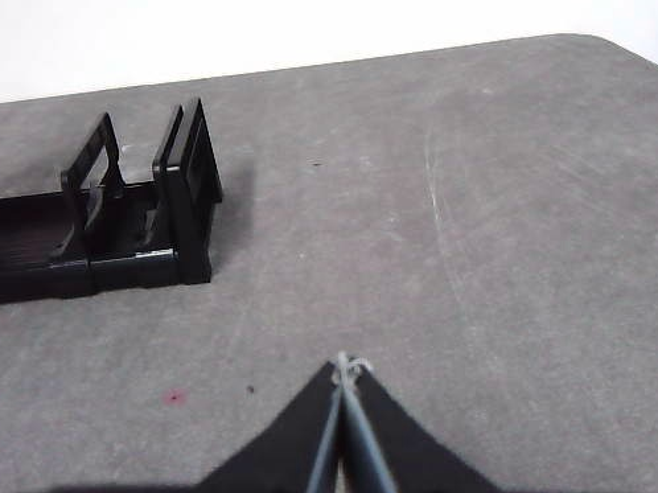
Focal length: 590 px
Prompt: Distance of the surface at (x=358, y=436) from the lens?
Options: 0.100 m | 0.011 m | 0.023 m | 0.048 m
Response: 0.100 m

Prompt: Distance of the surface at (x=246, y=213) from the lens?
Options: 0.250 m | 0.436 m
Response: 0.436 m

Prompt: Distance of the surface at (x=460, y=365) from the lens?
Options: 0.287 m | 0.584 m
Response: 0.287 m

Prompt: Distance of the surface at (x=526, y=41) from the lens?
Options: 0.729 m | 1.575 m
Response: 0.729 m

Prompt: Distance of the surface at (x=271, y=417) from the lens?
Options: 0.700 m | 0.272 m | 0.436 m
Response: 0.272 m

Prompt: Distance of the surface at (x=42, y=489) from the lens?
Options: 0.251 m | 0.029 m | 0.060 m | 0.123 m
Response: 0.251 m

